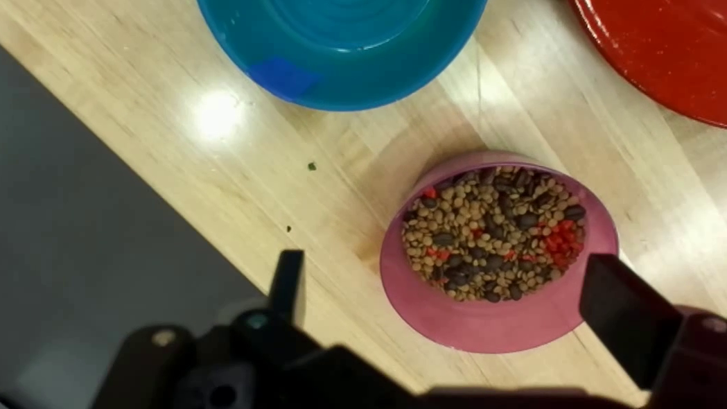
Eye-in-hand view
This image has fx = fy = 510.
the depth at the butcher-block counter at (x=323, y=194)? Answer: 30.6 cm
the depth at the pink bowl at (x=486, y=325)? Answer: 30.4 cm
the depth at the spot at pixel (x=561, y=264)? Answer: 29.0 cm
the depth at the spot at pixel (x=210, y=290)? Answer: 157.9 cm
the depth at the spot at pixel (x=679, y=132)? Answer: 27.1 cm
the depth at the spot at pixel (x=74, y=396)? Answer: 189.0 cm
